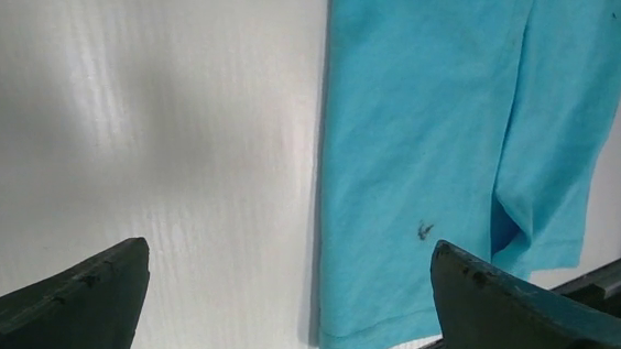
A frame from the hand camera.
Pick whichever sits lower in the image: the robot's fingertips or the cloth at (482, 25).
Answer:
The robot's fingertips
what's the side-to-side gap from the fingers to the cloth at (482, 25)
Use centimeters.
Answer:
Right: 10.2 cm
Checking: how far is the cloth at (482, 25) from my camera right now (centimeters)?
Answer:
About 23.4 cm
